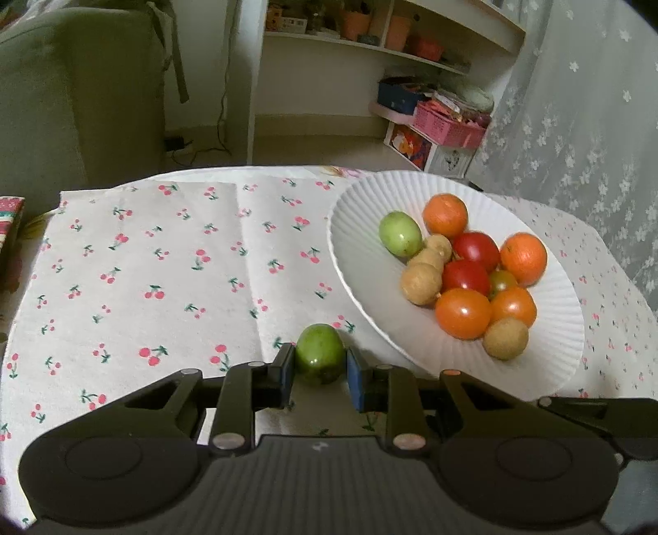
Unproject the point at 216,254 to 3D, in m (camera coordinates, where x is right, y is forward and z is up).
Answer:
(-0.074, 0.210, 0.020)

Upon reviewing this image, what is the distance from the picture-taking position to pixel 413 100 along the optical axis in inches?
39.61

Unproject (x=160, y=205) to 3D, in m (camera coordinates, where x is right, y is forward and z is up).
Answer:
(-0.135, 0.230, 0.065)

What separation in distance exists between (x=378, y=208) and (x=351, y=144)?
1.106 m

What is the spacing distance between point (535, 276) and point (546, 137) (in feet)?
2.969

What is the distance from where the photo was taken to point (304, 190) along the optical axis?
272 mm

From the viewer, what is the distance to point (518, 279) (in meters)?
0.198

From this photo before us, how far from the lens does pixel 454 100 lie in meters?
0.916

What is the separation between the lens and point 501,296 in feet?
0.575

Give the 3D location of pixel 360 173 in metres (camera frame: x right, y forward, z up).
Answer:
(0.044, 0.320, 0.118)

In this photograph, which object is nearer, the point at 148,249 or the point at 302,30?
the point at 148,249

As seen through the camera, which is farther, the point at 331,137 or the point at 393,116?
the point at 331,137

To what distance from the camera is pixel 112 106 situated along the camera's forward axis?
246 mm

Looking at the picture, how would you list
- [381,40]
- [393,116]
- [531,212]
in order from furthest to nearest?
[393,116] > [381,40] > [531,212]

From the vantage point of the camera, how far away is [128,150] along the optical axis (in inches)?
13.23

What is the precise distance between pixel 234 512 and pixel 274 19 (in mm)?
1046

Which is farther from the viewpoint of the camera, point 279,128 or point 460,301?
point 279,128

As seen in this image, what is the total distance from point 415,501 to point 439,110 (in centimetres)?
120.0

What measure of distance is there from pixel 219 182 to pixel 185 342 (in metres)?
0.164

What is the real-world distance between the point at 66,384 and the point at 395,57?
1436 mm

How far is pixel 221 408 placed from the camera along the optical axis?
7.4 centimetres

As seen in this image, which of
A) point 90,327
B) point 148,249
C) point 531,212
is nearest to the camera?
point 90,327

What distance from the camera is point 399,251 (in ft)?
0.637
